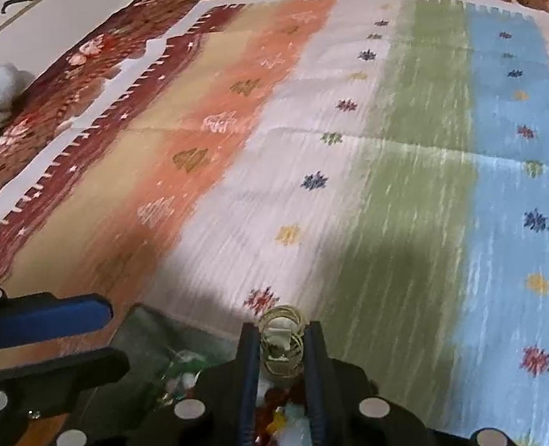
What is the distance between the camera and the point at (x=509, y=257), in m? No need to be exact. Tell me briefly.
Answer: The point at (x=509, y=257) has a depth from the camera of 0.24 m.
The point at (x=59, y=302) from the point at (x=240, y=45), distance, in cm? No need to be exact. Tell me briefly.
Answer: Measured in 3D, the distance from the point at (x=59, y=302) to the point at (x=240, y=45) is 51 cm.
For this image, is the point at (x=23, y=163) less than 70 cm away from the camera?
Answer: Yes
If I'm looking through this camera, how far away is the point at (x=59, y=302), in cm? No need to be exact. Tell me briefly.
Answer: The point at (x=59, y=302) appears at a camera distance of 13 cm.
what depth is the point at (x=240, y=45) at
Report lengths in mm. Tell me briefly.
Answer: The depth of the point at (x=240, y=45) is 536 mm.
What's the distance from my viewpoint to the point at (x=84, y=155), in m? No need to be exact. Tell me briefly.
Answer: The range from the camera to the point at (x=84, y=155) is 0.44 m.
